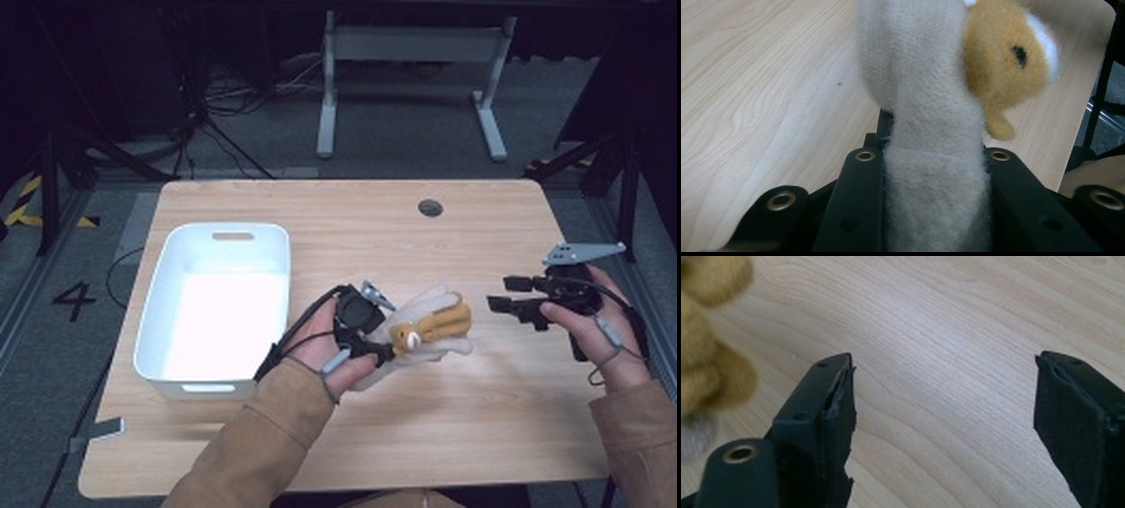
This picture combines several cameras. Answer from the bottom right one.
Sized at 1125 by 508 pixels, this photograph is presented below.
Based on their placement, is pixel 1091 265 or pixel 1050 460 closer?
pixel 1050 460

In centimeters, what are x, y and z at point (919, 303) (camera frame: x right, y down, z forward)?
(1.1, -5.4, 25.3)

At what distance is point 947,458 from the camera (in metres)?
0.20

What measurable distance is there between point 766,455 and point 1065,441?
6.4cm

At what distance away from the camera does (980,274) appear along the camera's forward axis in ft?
0.84

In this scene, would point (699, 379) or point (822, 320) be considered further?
point (822, 320)

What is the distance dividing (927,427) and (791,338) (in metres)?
0.12

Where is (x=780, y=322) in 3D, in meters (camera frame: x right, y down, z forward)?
(-0.087, -0.043, 0.266)

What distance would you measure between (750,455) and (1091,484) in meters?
0.07

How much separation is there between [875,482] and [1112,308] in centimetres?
17.6

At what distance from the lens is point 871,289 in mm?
267

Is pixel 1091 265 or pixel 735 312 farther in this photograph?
pixel 735 312

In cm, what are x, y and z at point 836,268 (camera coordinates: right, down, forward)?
(-5.1, -8.7, 28.4)

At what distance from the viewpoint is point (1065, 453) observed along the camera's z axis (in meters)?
0.09

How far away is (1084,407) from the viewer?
76 millimetres

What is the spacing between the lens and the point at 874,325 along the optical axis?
250 mm

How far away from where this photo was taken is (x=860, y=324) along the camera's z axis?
0.25m

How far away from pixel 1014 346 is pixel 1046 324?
2.7cm

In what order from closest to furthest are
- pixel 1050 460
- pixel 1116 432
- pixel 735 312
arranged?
1. pixel 1116 432
2. pixel 1050 460
3. pixel 735 312

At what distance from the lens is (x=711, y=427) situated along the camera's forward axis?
0.13 metres

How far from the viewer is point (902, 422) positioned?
21.2 cm

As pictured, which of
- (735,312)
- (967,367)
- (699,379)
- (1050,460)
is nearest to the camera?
(699,379)

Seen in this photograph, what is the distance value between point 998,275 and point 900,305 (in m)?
0.07
